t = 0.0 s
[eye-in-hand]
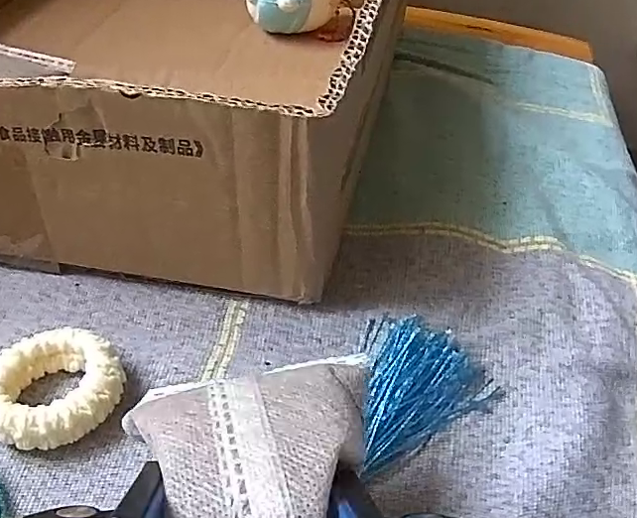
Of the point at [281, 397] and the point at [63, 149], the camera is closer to the point at [281, 397].
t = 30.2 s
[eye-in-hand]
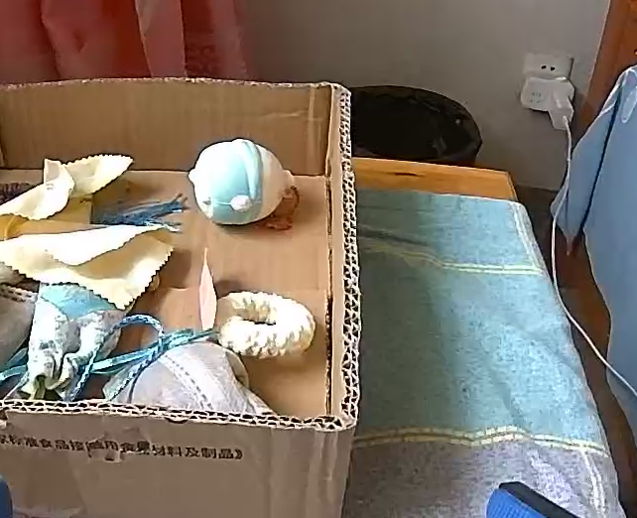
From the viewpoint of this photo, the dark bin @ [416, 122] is 1.23 metres away.
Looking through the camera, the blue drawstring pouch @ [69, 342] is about 0.31 metres away.
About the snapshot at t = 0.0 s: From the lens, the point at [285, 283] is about 0.25 metres away.
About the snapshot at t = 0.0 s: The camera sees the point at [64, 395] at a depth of 0.23 metres.
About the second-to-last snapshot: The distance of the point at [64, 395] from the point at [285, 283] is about 0.08 metres.
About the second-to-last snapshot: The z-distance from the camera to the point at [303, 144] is 0.21 metres.
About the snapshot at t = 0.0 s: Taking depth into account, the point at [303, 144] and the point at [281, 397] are 0.09 metres apart.
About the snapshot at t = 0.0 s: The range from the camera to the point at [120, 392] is 0.22 metres.
